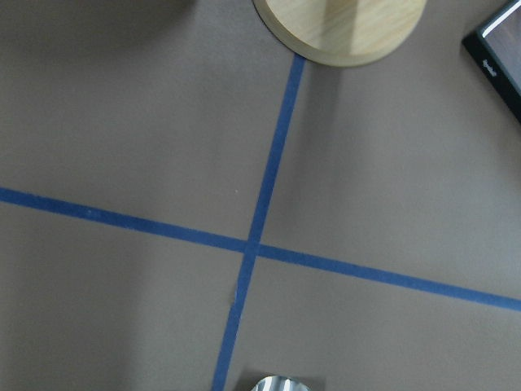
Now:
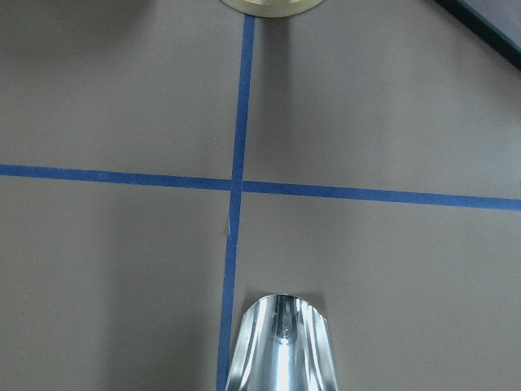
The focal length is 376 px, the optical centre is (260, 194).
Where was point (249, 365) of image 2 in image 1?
out of view
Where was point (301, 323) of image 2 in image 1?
out of view
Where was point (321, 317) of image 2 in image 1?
out of view
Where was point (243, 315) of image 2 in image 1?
out of view
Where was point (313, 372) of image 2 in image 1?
out of view
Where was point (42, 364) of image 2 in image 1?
out of view
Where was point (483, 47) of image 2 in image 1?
out of view
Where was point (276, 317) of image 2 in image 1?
out of view
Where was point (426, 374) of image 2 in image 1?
out of view
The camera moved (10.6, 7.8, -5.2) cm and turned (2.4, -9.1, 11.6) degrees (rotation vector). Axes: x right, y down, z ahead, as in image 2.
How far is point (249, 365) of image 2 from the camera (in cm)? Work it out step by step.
In image 1: out of view, so can't triangulate
Depth by eye ≈ 32.8 cm
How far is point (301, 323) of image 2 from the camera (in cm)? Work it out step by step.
In image 1: out of view, so can't triangulate
Depth by eye ≈ 33.0 cm
